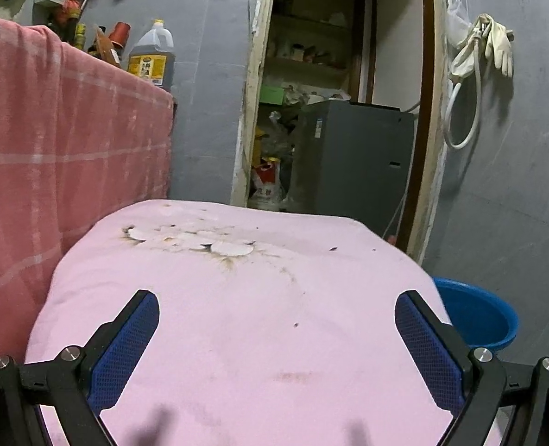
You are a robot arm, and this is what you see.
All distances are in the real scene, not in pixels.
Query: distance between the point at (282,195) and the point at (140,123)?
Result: 139.4 cm
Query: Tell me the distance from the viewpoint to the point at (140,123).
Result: 50.5 cm
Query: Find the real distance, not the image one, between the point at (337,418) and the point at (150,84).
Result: 62.9 cm
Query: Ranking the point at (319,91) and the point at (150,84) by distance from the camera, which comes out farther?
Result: the point at (319,91)
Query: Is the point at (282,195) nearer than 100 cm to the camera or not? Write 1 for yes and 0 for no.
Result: 0
